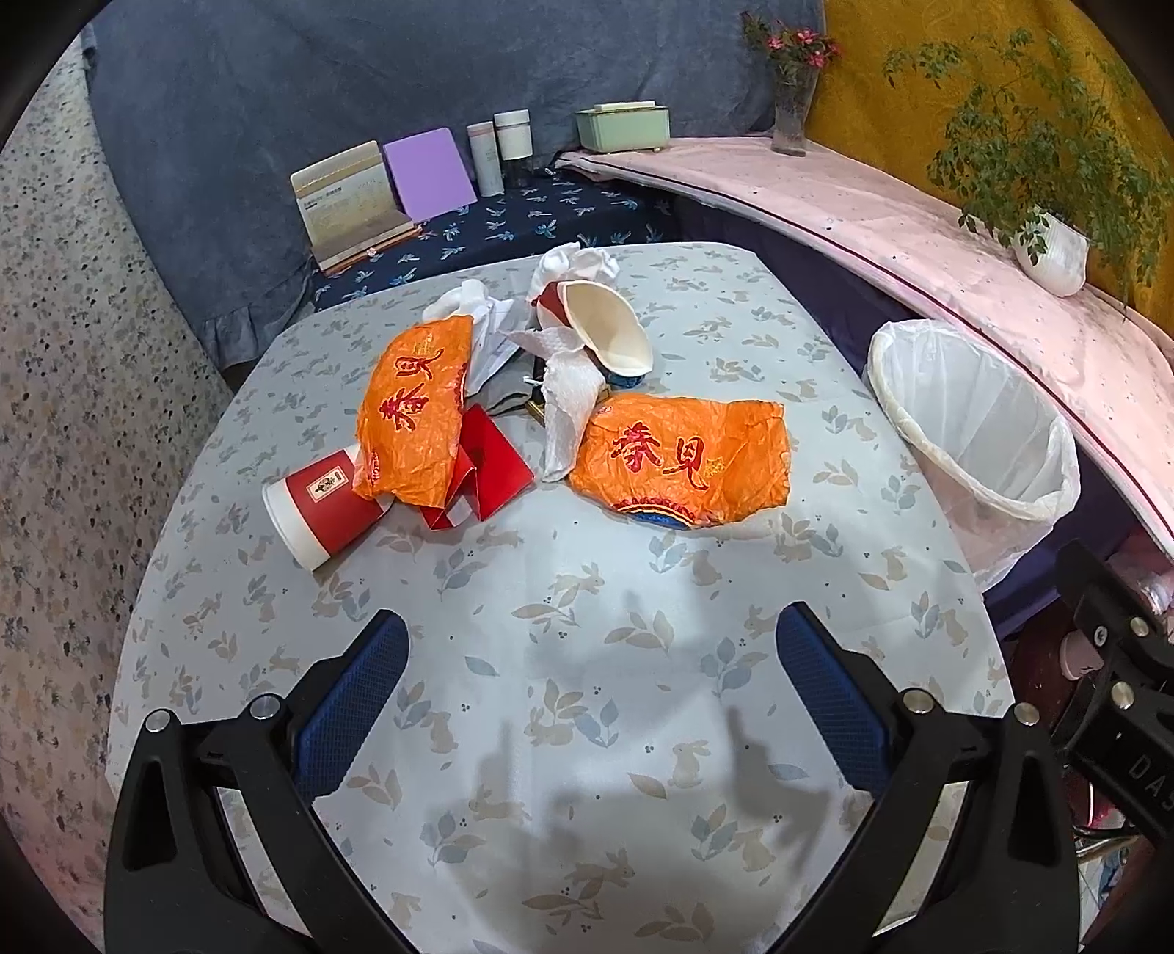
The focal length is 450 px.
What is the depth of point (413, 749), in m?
0.187
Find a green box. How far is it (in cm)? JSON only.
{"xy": [605, 127], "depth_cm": 76.7}
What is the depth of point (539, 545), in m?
0.261
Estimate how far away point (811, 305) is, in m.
0.699
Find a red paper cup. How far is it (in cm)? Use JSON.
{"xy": [315, 511], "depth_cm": 25.0}
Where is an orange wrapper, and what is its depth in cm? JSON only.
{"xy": [670, 461], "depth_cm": 26.1}
